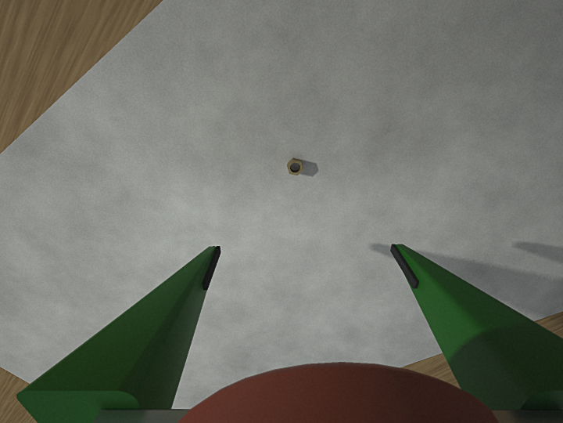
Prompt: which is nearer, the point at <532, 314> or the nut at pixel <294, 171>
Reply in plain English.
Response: Of the point at <532, 314> and the nut at pixel <294, 171>, the camera is closer to the nut at pixel <294, 171>.

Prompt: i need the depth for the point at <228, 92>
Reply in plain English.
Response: The camera is separated from the point at <228, 92> by 6.1 in.

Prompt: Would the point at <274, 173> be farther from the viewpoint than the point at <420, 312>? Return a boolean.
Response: false

